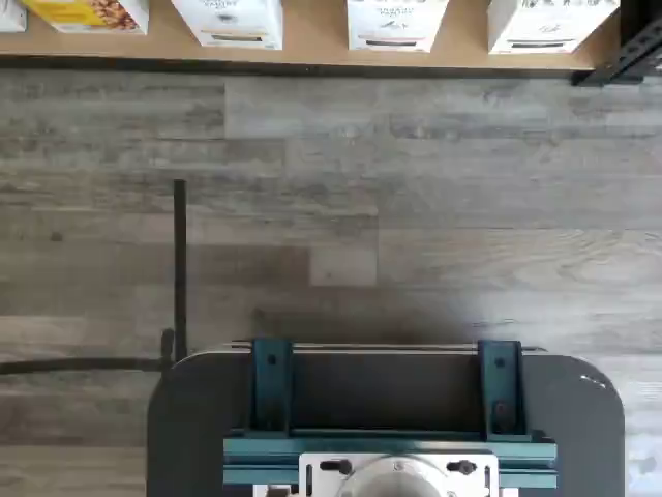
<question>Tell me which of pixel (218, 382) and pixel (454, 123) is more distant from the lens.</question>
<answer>Pixel (454, 123).</answer>
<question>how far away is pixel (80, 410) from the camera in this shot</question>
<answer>99.9 cm.</answer>
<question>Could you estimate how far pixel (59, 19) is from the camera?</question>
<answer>87.1 cm.</answer>
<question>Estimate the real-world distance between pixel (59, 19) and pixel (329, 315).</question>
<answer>57.4 cm.</answer>
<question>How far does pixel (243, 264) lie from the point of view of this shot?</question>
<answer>99.4 cm.</answer>
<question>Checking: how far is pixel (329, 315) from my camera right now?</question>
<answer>98.8 cm.</answer>
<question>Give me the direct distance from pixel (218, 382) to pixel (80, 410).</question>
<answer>45.5 cm.</answer>
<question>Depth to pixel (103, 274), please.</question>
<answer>99.9 cm.</answer>
